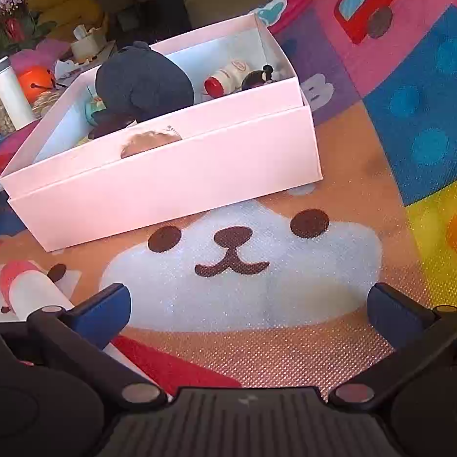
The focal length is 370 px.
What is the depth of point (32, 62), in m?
1.004
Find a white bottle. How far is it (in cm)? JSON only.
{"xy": [227, 81], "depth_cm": 30.0}
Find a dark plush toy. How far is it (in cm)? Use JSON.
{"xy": [138, 83], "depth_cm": 25.2}
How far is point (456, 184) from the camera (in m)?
0.155
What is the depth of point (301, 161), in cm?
19.9
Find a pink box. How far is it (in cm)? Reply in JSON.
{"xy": [246, 145], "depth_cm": 19.0}
